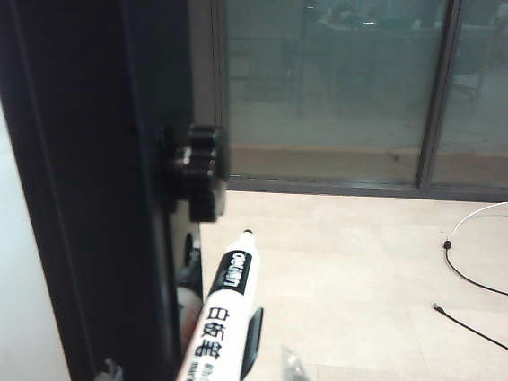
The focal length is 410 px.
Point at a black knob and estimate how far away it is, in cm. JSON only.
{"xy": [199, 163], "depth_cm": 9.1}
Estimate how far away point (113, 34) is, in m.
0.07
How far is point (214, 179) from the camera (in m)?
0.09
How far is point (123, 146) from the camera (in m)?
0.08
